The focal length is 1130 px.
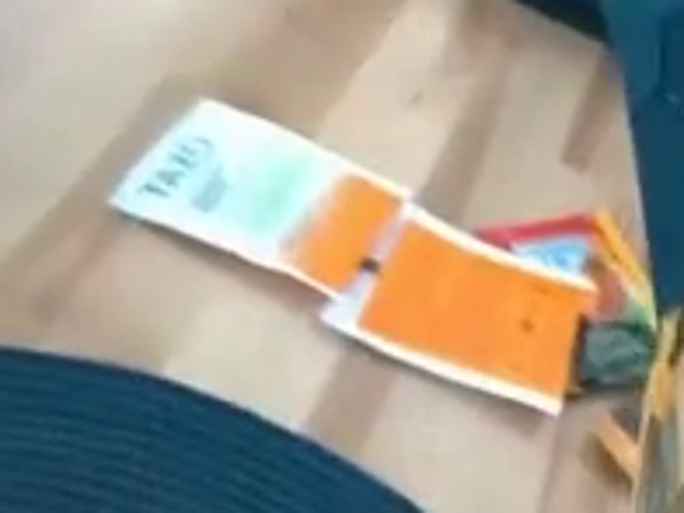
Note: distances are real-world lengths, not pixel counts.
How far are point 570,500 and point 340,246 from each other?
0.382ft

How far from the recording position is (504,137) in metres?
0.459

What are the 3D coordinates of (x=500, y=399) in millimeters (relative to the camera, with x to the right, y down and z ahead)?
(53, 47, 366)

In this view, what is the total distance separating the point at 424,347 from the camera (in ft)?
1.215

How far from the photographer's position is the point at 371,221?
1.323ft

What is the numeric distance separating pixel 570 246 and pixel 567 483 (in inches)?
4.14

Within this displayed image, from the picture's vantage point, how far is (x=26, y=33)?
0.428 meters

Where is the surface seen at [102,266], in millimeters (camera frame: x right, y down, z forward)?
(-72, 4, 366)

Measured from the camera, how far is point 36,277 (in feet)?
1.170

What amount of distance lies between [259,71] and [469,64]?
0.307ft

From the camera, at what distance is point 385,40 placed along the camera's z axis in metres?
0.481

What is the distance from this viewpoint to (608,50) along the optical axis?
1.706 ft

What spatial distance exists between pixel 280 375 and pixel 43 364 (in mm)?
68

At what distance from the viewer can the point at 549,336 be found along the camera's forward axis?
0.384 meters

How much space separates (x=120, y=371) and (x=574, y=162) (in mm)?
213

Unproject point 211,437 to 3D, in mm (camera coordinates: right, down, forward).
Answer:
(-36, 52, 327)

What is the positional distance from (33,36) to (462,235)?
166 mm

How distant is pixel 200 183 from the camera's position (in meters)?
0.395
